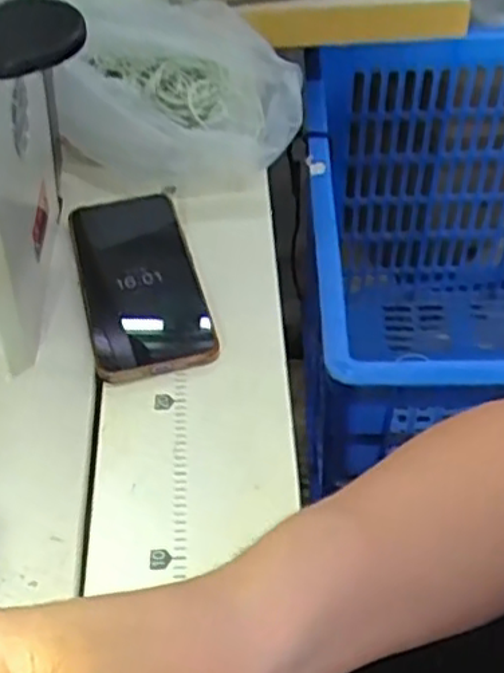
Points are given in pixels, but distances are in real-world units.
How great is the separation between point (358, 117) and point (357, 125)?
0.041 ft

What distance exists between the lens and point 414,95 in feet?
2.91

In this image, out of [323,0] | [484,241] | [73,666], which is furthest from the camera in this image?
[484,241]

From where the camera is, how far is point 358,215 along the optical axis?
0.97 meters

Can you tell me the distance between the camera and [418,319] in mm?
1065

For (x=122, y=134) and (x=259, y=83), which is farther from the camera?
(x=259, y=83)

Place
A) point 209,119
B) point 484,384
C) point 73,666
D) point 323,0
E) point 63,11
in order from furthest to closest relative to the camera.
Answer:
1. point 323,0
2. point 209,119
3. point 484,384
4. point 63,11
5. point 73,666

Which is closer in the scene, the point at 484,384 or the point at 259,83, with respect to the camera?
the point at 484,384

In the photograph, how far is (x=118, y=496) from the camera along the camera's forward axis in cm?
41.7

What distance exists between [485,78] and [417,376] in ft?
1.91

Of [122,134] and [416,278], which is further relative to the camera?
[416,278]

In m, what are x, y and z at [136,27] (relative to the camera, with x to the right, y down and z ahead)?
(-0.087, -0.232, 0.581)

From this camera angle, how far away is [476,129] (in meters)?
1.09

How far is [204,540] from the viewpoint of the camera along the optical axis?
0.40 m

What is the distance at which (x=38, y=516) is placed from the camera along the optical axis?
1.326 ft

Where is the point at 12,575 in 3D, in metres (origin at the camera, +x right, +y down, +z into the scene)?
(-0.119, 0.119, 0.380)

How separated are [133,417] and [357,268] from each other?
63.8cm

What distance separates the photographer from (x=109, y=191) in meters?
0.58

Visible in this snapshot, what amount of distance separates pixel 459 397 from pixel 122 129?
11.75 inches

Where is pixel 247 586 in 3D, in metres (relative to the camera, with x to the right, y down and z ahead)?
(-0.001, 0.074, 0.227)

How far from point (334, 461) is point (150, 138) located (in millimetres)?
294

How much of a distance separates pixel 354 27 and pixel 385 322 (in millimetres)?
443

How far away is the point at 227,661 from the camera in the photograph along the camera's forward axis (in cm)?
20.4
